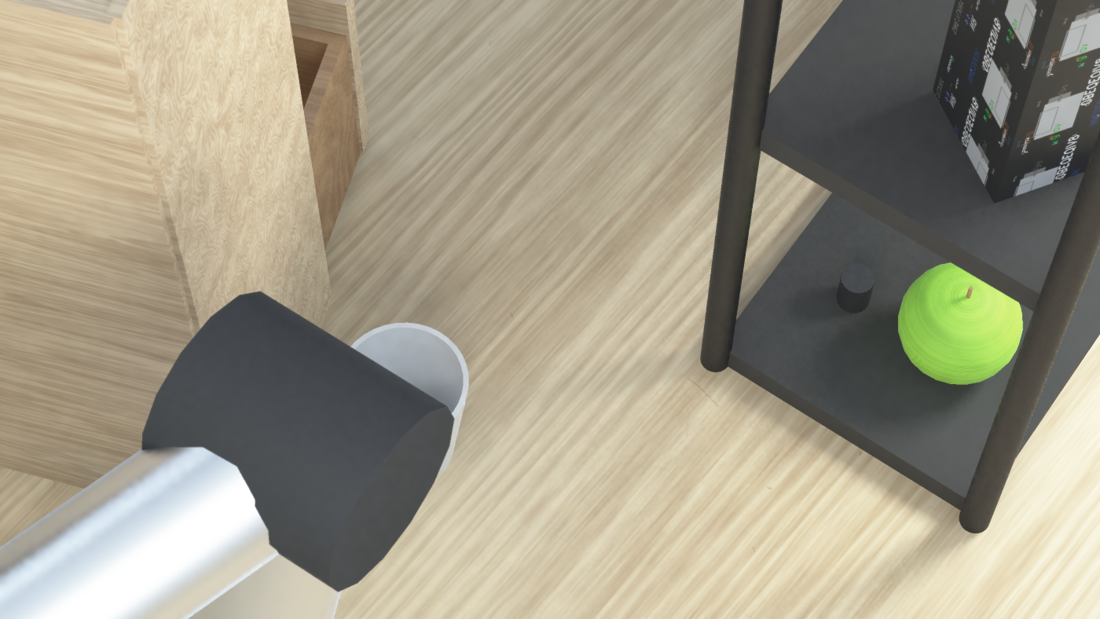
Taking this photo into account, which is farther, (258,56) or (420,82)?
(420,82)

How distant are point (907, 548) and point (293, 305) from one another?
0.369m

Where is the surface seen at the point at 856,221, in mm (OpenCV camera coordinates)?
(181, -52, 1532)

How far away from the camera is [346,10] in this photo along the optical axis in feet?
4.690

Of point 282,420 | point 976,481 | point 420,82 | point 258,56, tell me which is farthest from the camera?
point 420,82

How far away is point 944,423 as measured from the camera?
147.2 centimetres

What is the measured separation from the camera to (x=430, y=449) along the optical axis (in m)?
1.064

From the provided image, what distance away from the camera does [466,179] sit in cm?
156.5

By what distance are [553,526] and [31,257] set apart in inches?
14.80

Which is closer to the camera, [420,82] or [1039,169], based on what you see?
[1039,169]

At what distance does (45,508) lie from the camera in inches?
57.68

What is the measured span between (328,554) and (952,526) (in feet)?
1.773

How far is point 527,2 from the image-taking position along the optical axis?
1625 millimetres

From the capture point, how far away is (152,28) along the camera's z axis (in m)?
1.053

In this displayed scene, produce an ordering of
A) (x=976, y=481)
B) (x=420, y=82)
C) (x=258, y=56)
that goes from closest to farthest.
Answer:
(x=258, y=56) < (x=976, y=481) < (x=420, y=82)

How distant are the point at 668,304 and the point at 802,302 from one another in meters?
0.080

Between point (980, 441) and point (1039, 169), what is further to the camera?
point (980, 441)

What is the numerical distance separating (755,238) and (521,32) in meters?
0.203

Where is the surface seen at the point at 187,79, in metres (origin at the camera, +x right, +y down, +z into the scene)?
(-0.156, -0.099, 1.120)

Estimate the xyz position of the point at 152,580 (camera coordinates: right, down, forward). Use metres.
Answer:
(-0.157, 0.107, 1.026)

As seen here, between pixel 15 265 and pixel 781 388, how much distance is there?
1.536 feet

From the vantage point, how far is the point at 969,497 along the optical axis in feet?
4.690

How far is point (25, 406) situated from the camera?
1385 mm
